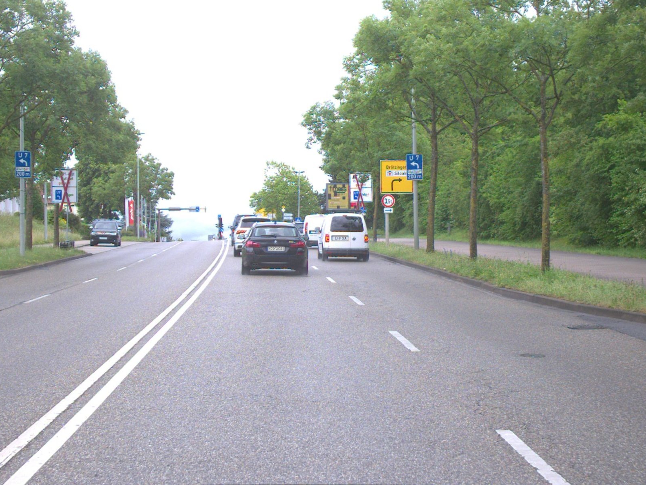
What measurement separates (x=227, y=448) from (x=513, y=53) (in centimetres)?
2005

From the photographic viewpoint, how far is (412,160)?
62.7 metres

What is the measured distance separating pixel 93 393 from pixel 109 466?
3.66 m

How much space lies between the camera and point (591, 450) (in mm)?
9451

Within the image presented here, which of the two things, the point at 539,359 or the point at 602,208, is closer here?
the point at 539,359

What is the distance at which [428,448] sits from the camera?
9433 mm

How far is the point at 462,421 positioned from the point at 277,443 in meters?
1.78

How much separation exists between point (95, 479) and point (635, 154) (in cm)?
4278

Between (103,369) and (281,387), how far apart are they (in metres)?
2.30

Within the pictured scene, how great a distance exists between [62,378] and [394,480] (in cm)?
591

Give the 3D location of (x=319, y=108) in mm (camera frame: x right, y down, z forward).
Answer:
(-214, -7530, 78455)

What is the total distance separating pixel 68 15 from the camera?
1855 inches

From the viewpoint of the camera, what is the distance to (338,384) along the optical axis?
42.8 ft

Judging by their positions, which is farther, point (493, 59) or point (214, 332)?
point (493, 59)

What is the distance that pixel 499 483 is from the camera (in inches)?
323

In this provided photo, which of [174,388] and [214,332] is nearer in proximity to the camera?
[174,388]

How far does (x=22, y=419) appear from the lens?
10605 millimetres

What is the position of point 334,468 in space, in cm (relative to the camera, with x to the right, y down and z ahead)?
(7, 140, 866)

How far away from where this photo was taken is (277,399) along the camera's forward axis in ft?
38.7

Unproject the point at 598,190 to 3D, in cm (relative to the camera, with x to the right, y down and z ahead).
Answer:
(1023, -189, 5149)

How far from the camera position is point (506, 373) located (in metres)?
14.1

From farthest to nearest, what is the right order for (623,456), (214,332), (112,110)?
1. (112,110)
2. (214,332)
3. (623,456)

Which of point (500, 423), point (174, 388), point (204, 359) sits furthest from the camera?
point (204, 359)
